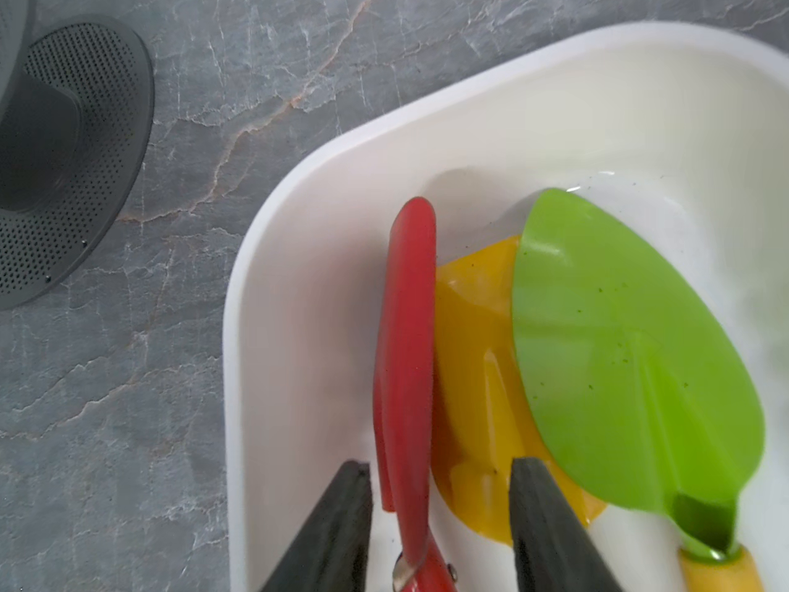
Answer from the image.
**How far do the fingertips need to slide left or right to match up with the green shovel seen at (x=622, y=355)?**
right 5.5 cm

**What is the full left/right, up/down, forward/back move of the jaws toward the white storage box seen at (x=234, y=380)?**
left 5.4 cm, up 0.8 cm, forward 2.3 cm

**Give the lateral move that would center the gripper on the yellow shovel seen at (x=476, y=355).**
right 1.5 cm

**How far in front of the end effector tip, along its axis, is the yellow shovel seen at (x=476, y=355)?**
around 4.8 cm

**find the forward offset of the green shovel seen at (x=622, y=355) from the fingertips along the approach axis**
around 3.2 cm

